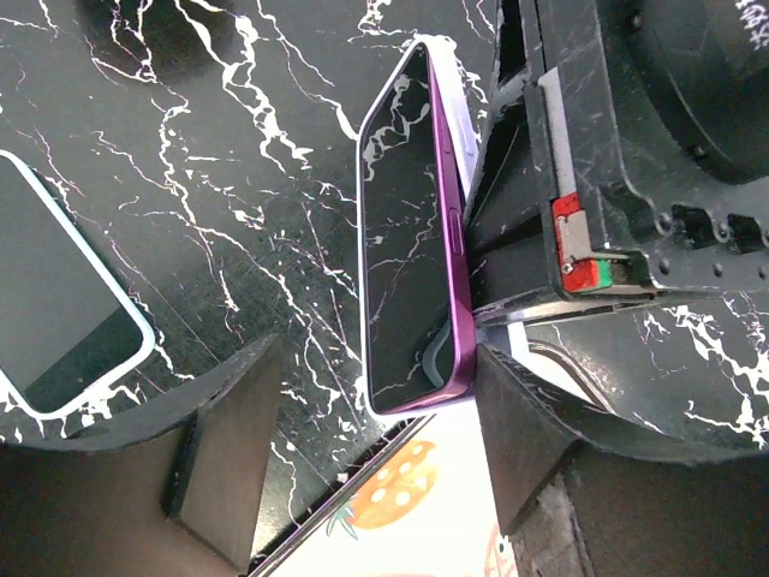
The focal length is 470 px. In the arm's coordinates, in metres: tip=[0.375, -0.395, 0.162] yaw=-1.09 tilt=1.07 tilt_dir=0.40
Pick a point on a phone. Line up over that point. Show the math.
Phone: at (417, 327)
Where the gripper would land: (365, 360)
Offset right in the picture ≈ 0.013 m
Offset up in the picture ≈ 0.010 m
Picture right, in the arm's axes = (cos(yaw), sin(yaw)) = (cos(-1.09), sin(-1.09)) = (0.462, -0.887)
Picture up, in the arm's axes = (-sin(yaw), cos(yaw)) = (0.887, 0.462)
Move = offset right * picture right + offset up * picture up = 0.013 * (0.462, -0.887) + 0.010 * (0.887, 0.462) = (0.015, -0.007) m
Goal = tip + move = (0.375, -0.395) + (0.015, -0.007) = (0.390, -0.402) m
Length of the move = sqrt(0.015^2 + (-0.007)^2) = 0.017 m
Lined up before moving (within 0.02 m)? 0.017 < 0.02, so yes
